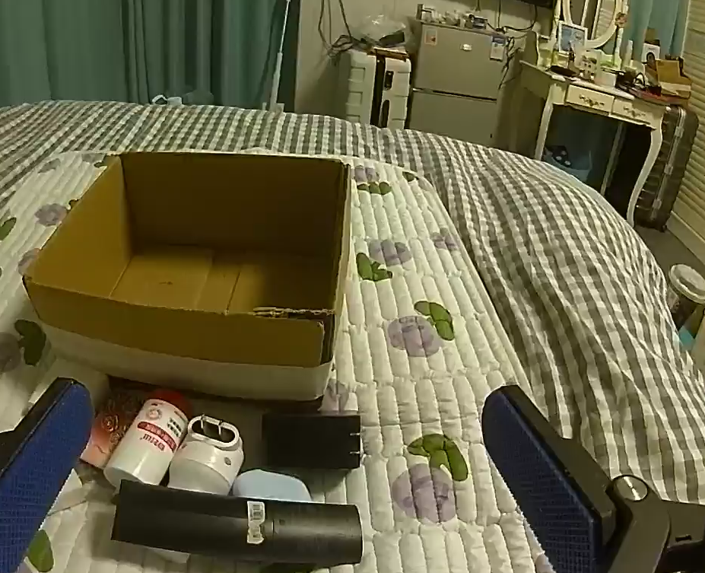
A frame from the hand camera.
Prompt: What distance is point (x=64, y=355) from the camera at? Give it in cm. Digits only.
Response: 31

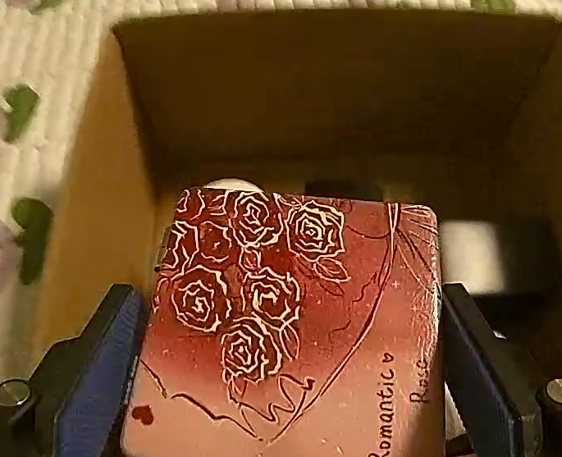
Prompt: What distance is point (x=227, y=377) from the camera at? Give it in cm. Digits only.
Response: 10

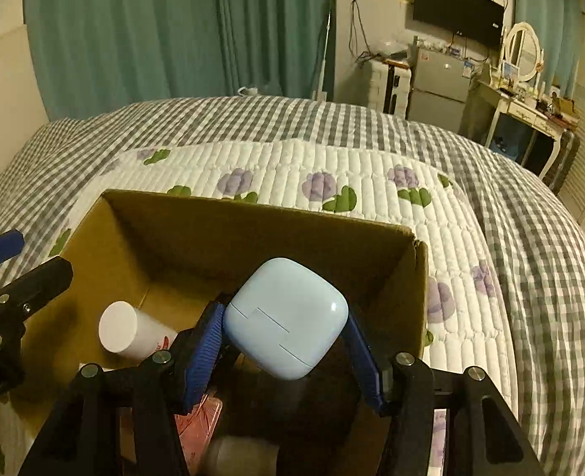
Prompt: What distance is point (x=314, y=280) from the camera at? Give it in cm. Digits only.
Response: 10

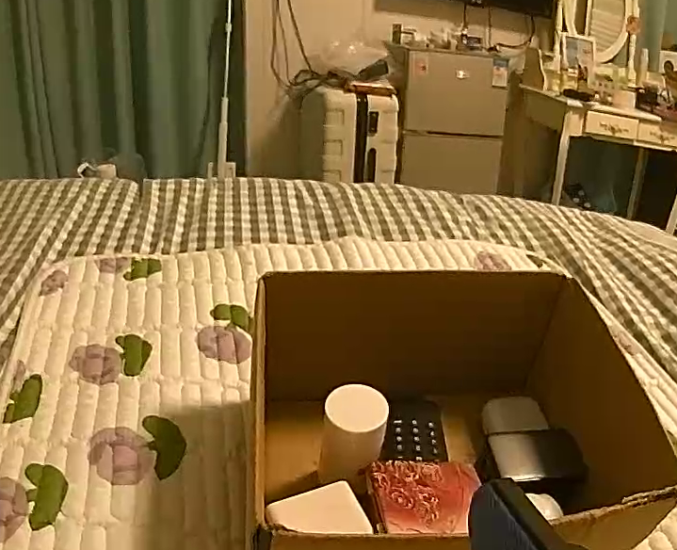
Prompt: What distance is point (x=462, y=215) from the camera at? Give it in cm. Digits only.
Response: 71

